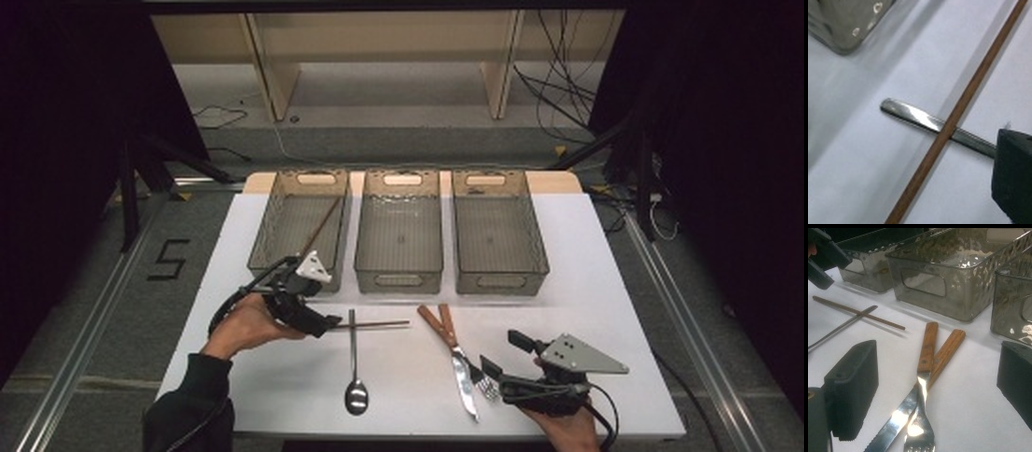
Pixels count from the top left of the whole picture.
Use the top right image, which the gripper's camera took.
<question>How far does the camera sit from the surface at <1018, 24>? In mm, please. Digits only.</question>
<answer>195</answer>
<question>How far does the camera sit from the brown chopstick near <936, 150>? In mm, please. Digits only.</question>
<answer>165</answer>
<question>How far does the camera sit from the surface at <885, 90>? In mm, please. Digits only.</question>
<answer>177</answer>
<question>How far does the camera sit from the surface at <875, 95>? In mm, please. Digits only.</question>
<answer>176</answer>
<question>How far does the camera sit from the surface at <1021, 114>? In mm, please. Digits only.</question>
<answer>178</answer>
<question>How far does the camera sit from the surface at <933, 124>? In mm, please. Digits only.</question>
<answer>172</answer>
